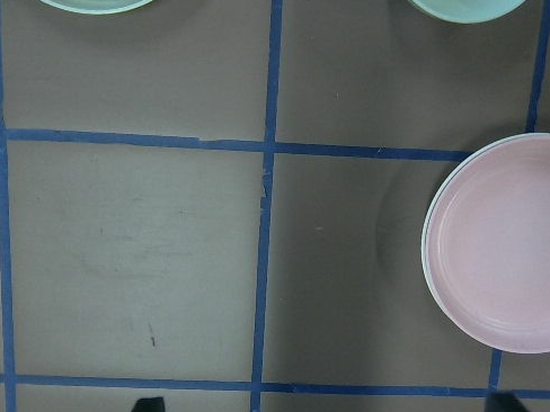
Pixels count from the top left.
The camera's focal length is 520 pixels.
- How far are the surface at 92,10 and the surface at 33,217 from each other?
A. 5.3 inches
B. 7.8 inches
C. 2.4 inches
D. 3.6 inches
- B.
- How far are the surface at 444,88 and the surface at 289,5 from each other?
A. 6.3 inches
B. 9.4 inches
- A.
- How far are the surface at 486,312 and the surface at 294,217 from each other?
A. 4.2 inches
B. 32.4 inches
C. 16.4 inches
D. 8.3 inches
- D.
